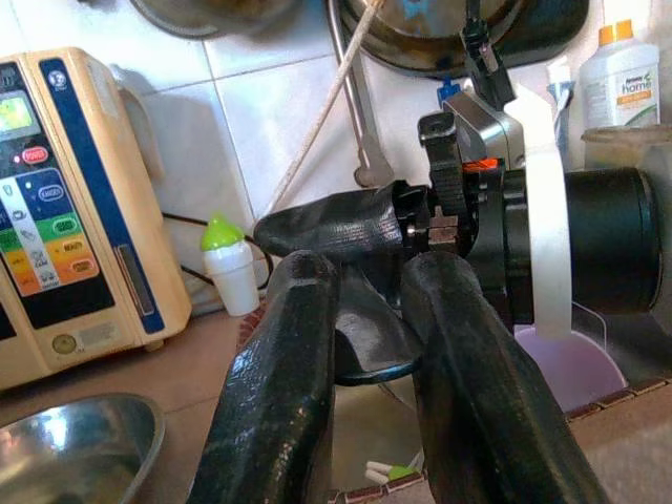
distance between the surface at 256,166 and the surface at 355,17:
8.7 in
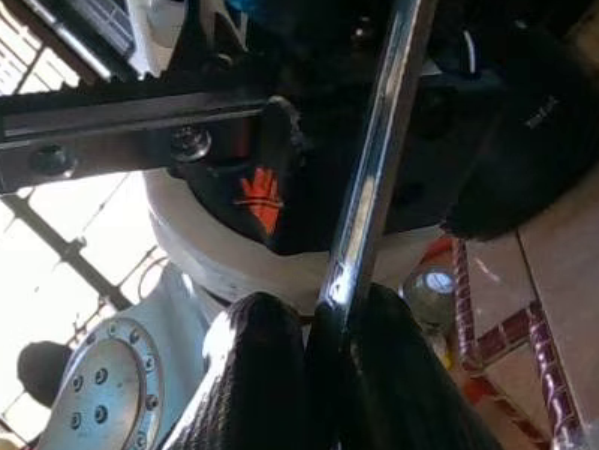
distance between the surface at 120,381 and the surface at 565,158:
14.3 in
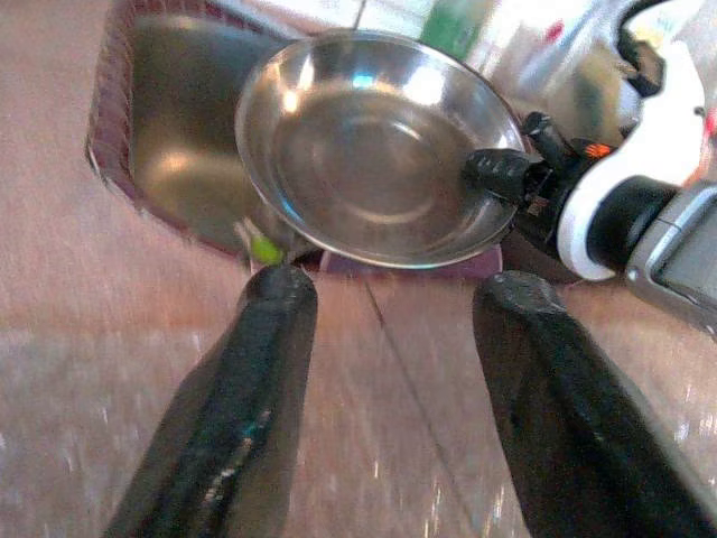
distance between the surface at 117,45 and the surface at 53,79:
2.6 in
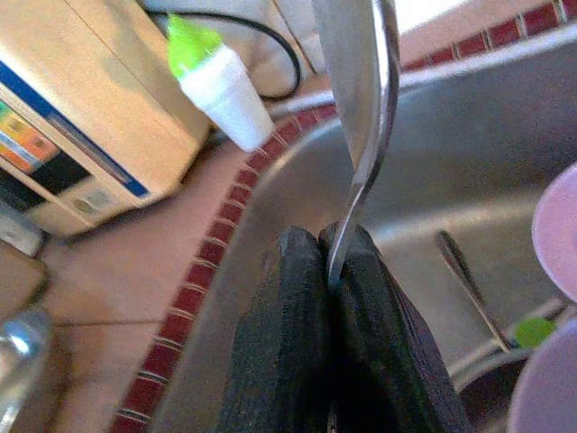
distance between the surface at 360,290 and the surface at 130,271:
10.6 in
